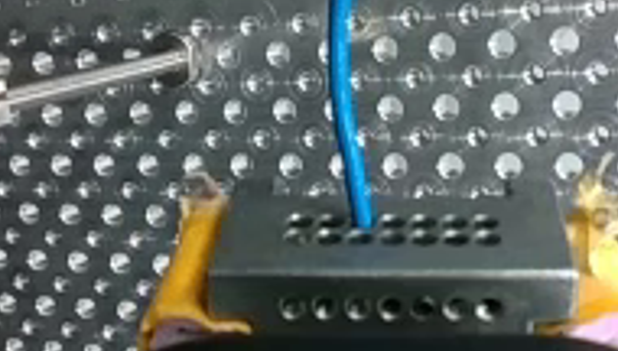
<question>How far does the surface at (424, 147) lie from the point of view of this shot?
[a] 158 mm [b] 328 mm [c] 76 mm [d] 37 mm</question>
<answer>[b] 328 mm</answer>
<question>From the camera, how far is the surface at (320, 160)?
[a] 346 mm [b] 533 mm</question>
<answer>[a] 346 mm</answer>
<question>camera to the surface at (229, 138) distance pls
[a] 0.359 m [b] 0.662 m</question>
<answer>[a] 0.359 m</answer>
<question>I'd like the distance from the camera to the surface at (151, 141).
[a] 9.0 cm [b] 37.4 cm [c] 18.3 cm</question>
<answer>[b] 37.4 cm</answer>
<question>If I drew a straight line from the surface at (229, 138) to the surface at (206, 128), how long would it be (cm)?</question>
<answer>1.0 cm</answer>
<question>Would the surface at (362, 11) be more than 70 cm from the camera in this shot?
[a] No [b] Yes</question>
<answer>[a] No</answer>
